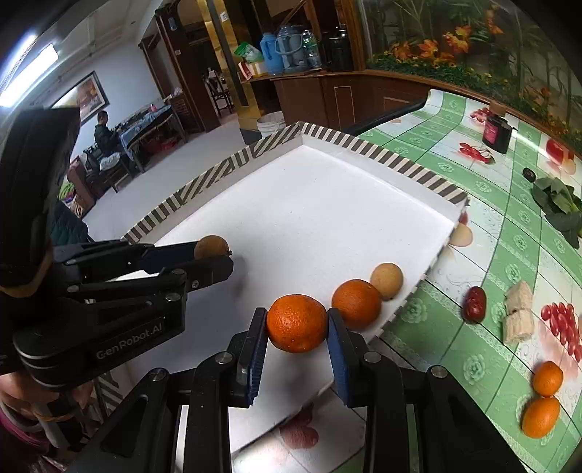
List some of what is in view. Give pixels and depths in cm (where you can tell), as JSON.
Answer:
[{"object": "tan round fruit", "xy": [387, 280], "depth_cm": 13.6}, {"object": "red date", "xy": [474, 303], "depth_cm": 11.6}, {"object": "dark jar", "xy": [496, 131]}, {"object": "orange", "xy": [296, 323], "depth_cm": 10.5}, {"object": "green checked tablecloth", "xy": [473, 327], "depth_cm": 12.0}]

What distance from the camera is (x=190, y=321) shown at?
0.539ft

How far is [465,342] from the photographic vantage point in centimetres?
11.6

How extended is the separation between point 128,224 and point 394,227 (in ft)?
8.248

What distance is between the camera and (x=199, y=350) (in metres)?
0.149

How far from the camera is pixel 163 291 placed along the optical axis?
9.6 cm

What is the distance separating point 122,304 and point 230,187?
0.683 ft

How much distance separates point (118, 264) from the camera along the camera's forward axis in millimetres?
121

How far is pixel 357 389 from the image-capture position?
2.55 inches

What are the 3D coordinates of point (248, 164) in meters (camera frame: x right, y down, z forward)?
(-0.053, -0.113, 0.249)

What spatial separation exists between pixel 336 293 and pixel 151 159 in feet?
13.646

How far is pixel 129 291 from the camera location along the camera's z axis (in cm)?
8.4

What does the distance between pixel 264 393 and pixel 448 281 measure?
15.9cm

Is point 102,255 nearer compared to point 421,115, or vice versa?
point 102,255

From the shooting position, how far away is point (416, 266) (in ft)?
0.518

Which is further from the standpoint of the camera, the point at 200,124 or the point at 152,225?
the point at 200,124

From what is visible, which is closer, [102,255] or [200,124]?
[102,255]

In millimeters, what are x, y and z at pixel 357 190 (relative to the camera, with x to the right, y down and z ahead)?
(65, -69, 215)
